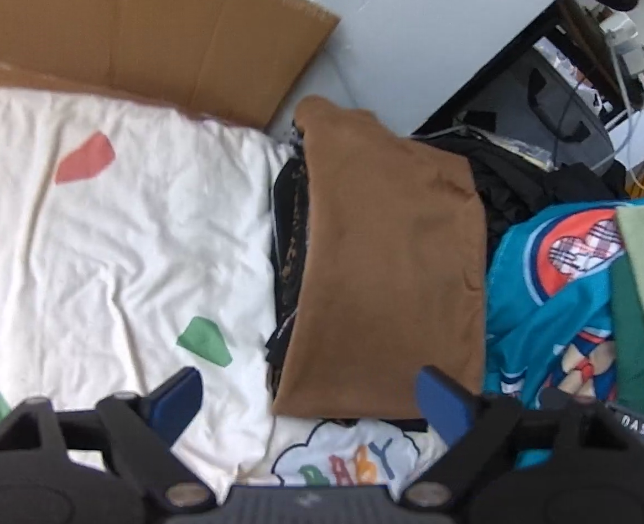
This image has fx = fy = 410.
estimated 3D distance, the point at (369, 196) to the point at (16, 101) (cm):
41.5
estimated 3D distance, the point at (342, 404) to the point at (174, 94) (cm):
40.2
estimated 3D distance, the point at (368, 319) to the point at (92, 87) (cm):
43.4
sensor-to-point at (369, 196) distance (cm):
38.0
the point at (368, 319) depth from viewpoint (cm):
35.3
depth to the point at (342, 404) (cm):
34.6
